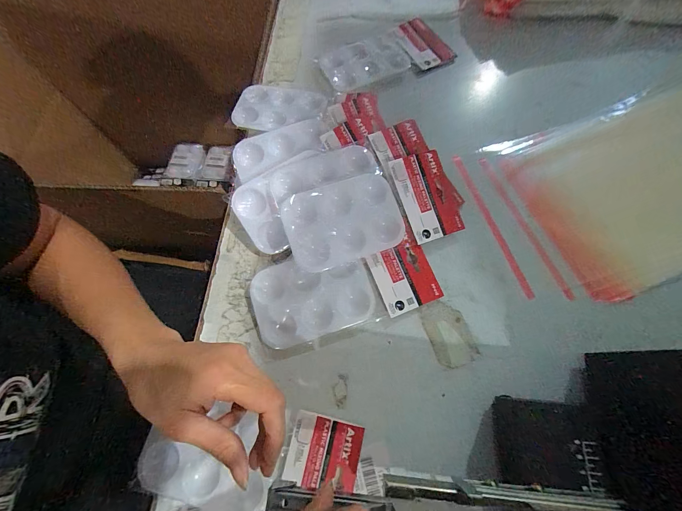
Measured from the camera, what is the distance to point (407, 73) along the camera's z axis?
1.390ft

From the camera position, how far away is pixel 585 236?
0.34 meters

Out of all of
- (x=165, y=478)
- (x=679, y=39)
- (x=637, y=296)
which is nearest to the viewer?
(x=165, y=478)

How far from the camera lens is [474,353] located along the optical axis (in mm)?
296

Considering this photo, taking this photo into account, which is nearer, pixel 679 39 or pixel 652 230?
pixel 652 230

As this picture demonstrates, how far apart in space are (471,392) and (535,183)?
0.860ft

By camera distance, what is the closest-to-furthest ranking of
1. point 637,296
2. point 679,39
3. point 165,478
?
point 165,478 → point 637,296 → point 679,39

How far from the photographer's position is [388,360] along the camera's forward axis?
0.30 m

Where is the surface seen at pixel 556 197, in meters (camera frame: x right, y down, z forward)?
(0.266, -0.072, 0.355)

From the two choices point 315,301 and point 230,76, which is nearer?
point 315,301

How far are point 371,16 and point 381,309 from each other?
1.654 ft

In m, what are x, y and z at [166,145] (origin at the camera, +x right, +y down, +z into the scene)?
(-0.535, -0.336, 0.881)

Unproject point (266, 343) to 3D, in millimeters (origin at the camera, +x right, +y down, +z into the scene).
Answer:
(-78, 92, 300)

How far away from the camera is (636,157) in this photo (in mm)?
364

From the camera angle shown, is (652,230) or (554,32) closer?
(652,230)

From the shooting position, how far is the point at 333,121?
36.4cm

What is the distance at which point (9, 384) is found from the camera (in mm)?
190

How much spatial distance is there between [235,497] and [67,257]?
0.862ft

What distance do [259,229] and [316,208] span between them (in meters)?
0.08

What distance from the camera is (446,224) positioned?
1.092 ft

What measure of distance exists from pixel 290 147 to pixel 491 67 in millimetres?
332

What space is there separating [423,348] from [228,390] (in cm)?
19.6

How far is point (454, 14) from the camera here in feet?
1.51
